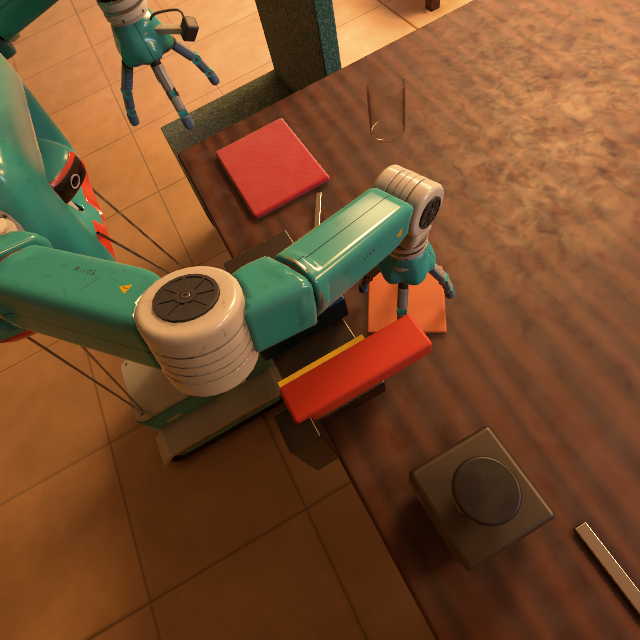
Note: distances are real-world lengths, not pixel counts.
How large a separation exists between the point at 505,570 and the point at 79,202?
36.26 inches

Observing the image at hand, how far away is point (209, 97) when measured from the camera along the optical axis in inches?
92.94

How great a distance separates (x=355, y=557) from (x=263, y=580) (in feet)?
0.934

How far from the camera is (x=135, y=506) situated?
1.409 meters

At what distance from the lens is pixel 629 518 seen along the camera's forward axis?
0.528 meters

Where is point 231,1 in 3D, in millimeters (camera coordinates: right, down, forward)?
(-594, -2138, 2795)

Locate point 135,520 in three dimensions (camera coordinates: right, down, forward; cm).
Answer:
(-61.5, 66.8, 138.8)

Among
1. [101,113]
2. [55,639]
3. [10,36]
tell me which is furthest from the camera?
[101,113]

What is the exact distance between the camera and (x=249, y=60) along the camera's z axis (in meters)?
2.452

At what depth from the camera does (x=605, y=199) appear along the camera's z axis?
2.424ft

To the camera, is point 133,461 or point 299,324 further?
point 133,461

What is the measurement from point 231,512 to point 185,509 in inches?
6.35

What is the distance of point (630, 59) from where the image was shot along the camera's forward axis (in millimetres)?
877

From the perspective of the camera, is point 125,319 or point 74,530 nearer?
point 125,319

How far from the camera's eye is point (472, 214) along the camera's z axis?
77.5 cm

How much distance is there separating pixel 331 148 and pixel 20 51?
3.421 meters

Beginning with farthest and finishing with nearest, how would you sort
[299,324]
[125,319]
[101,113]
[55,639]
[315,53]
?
[101,113], [55,639], [315,53], [299,324], [125,319]

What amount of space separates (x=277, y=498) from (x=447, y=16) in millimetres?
1448

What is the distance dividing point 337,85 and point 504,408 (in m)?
0.838

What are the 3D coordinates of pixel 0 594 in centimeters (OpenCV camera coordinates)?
(-104.4, 89.7, 136.0)

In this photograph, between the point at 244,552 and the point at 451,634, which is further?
the point at 244,552

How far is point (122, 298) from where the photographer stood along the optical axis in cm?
37.4

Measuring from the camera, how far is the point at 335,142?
0.926 meters
